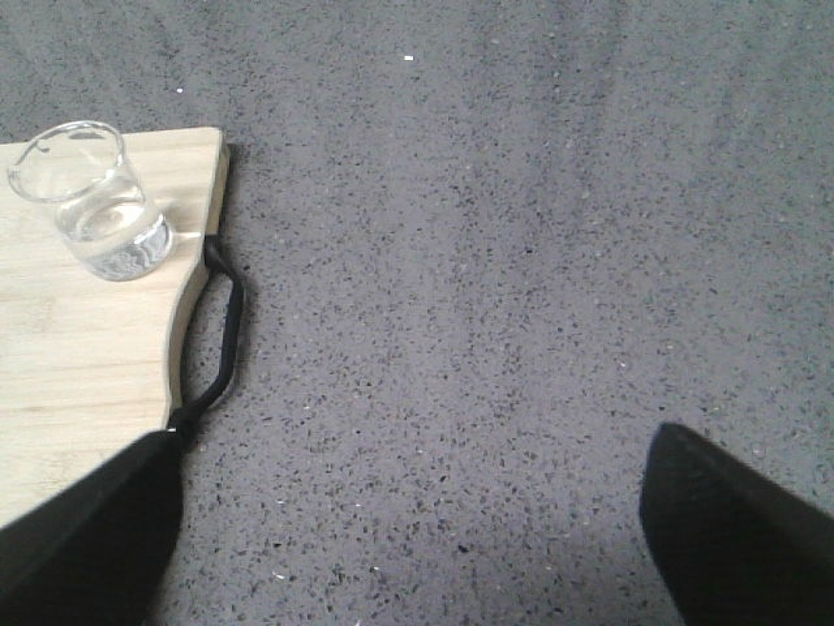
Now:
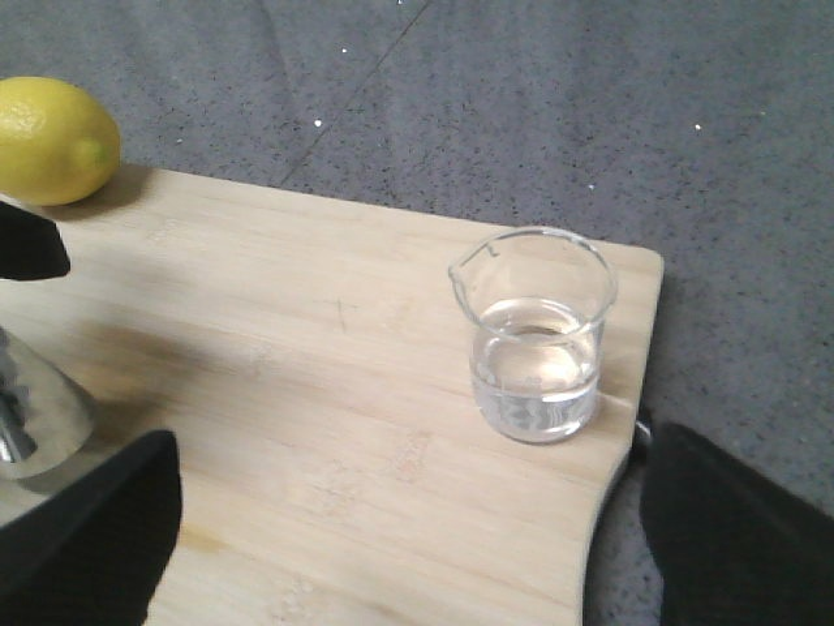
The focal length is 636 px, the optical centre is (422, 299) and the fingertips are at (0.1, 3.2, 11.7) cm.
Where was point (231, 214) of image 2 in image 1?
out of view
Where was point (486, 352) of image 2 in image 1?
[64, 224]
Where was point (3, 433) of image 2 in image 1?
out of view
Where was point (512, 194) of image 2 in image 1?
[116, 111]
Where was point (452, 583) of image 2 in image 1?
[79, 377]
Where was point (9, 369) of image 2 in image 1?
out of view
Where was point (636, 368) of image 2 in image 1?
[201, 210]
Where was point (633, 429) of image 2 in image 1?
[202, 250]
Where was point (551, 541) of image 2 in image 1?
[145, 331]
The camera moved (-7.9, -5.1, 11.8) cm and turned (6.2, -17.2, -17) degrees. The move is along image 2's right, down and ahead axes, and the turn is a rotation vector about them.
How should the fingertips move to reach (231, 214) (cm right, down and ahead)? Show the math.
In image 1: out of view, so can't triangulate
Depth ≈ 33.0 cm
Right of the camera = (x − centre x) × depth ÷ focal length = (231 − 422) × 33.0 ÷ 636 = -9.9 cm
Down from the camera = (y − centre y) × depth ÷ focal length = (214 − 299) × 33.0 ÷ 636 = -4.4 cm
Offset = (right, down, depth) − fingertips = (-9.9, -4.4, 33.0) − (0.1, 3.2, 11.7) = (-10.0, -7.6, 21.3) cm
Is that point where the fingertips would close? no
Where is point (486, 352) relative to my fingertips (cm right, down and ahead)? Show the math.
In image 1: (64, 224)
Lens distortion: small
With the camera's turn undone = (64, 224) rotated by (-6.2, 17.2, 17) degrees = (308, 234)
Disparity in x = 308 − 486 = -178 px
Pixels from centre = 308 − 422 = -114 px
Depth = (focal length × move right − pixels from centre × move ahead) ÷ disparity = (636 × (-7.9) − (-114) × 11.8) ÷ (-178) = (-5024.4 − (-1345.2)) ÷ (-178) = -3679.2 ÷ (-178) = 20.7 cm
Right of the camera = (x − centre x) × depth ÷ focal length = (486 − 422) × 20.7 ÷ 636 = 2.1 cm
Down from the camera = (y − centre y) × depth ÷ focal length = (352 − 299) × 20.7 ÷ 636 = 1.7 cm
Offset = (right, down, depth) − fingertips = (2.1, 1.7, 20.7) − (0.1, 3.2, 11.7) = (2.0, -1.5, 9.0) cm
Is that point where the fingertips would close? no
